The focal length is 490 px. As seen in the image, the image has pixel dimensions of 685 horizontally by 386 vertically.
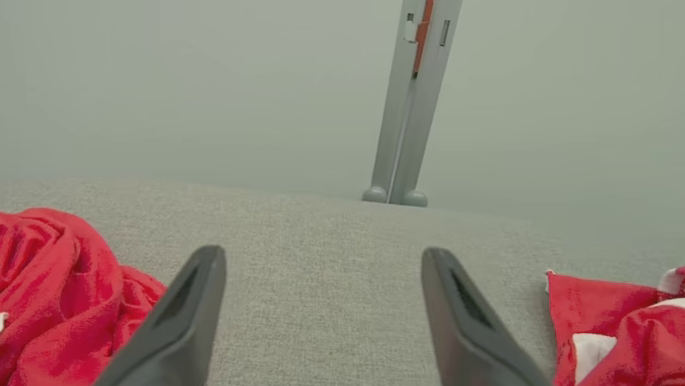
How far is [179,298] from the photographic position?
89 millimetres

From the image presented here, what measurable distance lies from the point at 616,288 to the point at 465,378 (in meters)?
0.30

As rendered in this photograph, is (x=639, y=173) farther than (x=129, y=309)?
Yes

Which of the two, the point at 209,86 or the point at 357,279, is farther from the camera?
the point at 209,86

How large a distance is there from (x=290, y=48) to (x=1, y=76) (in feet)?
1.38

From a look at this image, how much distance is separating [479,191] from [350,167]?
0.718ft

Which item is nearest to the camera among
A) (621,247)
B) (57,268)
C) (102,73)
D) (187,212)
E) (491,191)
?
(57,268)

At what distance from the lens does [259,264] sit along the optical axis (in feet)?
1.11

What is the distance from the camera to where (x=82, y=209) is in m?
0.38

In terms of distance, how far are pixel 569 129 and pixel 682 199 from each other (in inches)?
10.16

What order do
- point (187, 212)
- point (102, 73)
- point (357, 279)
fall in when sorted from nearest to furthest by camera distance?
point (357, 279)
point (187, 212)
point (102, 73)

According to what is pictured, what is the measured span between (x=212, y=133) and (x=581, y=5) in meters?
0.55

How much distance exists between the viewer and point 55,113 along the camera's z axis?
71.1 centimetres

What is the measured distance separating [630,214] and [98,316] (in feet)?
2.89

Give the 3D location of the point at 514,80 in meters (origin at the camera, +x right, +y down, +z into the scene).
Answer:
(0.250, -0.164, 0.752)

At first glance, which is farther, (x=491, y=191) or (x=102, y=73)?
(x=491, y=191)

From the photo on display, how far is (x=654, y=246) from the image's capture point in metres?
0.47

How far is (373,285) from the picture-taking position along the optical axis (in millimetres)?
333

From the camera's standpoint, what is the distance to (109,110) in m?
0.72

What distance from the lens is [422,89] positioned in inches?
29.44

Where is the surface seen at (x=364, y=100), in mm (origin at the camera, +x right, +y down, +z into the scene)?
(31, -137, 750)

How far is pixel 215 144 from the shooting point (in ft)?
2.48

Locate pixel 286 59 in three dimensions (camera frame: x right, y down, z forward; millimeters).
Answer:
(-81, -190, 713)
